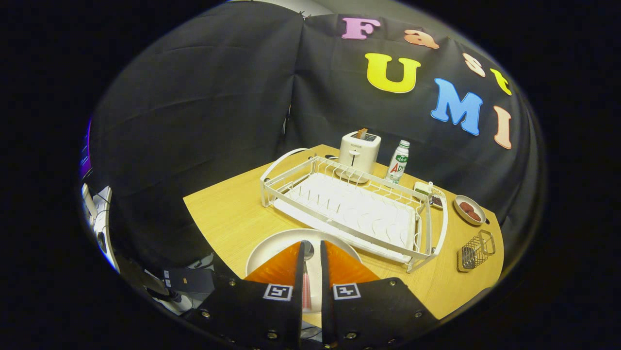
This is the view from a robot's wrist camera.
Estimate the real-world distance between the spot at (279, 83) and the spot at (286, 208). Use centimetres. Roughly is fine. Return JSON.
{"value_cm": 84}
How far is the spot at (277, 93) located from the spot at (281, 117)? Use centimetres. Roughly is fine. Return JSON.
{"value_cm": 18}
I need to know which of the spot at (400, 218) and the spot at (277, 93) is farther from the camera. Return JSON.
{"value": "spot at (277, 93)"}
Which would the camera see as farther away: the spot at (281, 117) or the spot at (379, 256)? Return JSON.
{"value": "spot at (281, 117)"}
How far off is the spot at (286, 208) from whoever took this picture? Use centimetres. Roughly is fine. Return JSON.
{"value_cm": 39}
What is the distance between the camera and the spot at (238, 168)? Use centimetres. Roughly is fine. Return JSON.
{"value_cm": 85}
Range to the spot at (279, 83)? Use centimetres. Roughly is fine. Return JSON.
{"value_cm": 75}
